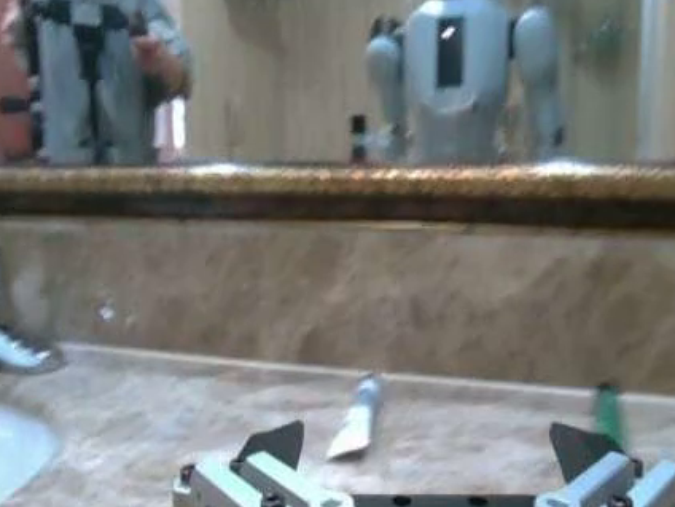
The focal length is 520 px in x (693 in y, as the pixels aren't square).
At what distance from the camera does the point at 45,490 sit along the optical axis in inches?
16.52

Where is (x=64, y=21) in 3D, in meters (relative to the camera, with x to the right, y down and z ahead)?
(-0.778, -0.500, 1.615)

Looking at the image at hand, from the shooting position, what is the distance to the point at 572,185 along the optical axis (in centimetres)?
49.2

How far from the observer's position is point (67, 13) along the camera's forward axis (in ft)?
5.280

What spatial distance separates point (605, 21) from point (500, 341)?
1.960 m

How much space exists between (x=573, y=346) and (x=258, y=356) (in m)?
0.361

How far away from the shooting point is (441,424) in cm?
47.4

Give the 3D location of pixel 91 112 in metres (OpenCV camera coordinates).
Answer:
(-0.720, -0.312, 1.647)

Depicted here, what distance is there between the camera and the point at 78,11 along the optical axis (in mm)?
1607

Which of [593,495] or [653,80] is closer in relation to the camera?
[593,495]

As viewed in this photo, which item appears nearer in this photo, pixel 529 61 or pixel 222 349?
pixel 222 349

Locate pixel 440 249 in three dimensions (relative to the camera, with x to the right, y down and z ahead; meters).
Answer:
(0.112, -0.003, 0.553)

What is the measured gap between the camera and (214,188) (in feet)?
2.053

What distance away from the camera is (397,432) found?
467 mm

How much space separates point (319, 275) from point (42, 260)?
38.7 cm

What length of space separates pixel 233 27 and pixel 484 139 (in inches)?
65.55

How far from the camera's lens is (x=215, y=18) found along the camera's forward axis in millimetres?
2500

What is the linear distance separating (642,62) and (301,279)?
186.3 centimetres

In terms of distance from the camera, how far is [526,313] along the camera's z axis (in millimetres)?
529

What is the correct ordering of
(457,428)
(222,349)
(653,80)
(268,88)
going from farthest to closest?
1. (268,88)
2. (653,80)
3. (222,349)
4. (457,428)

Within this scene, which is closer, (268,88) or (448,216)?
(448,216)

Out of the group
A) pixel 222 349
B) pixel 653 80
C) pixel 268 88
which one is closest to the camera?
pixel 222 349

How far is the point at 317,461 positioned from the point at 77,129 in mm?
1510
